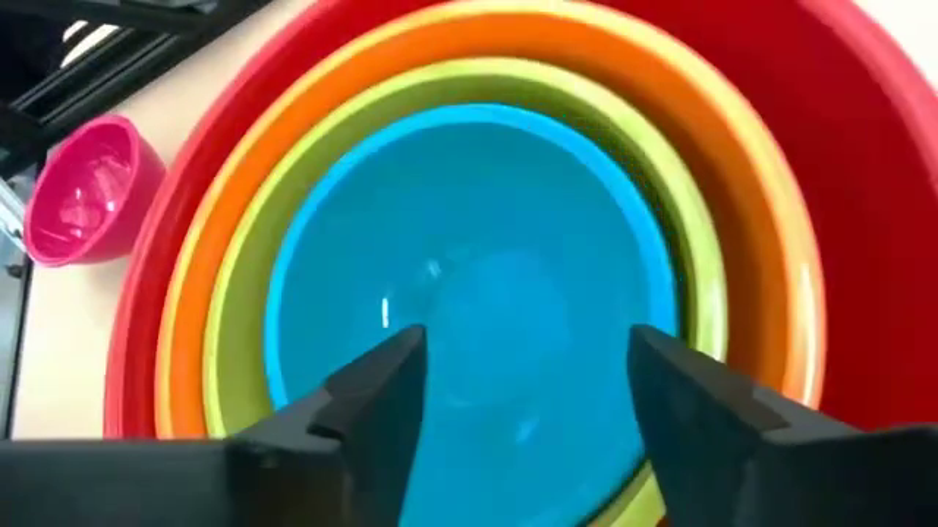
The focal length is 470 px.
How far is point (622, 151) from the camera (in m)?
0.162
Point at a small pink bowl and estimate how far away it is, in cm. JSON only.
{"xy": [90, 186], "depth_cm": 37.8}
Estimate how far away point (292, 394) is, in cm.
18.5
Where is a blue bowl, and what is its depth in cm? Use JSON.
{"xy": [469, 322], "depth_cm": 22.1}
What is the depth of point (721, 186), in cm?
14.0
